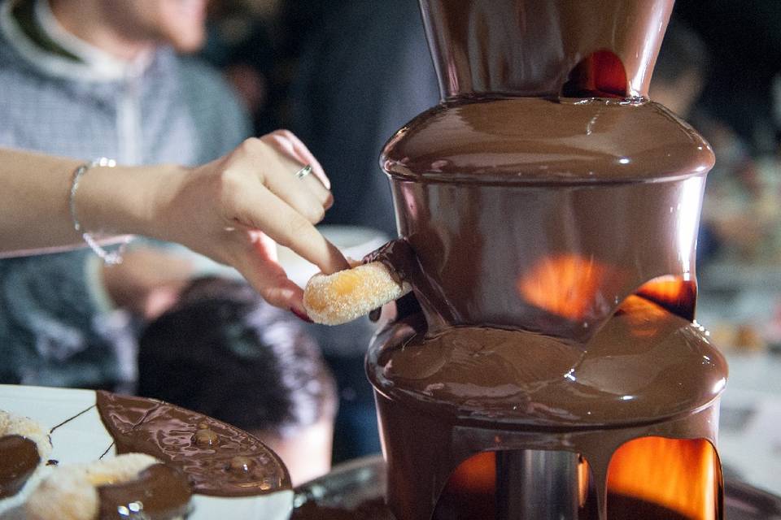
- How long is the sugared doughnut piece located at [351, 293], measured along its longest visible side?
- Approximately 59 millimeters
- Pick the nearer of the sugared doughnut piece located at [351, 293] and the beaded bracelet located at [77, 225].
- The sugared doughnut piece
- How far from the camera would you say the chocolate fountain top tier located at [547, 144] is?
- Approximately 639 millimeters
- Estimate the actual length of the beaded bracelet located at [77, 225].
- Approximately 76 millimeters
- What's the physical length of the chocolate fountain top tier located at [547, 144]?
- Approximately 172 millimeters
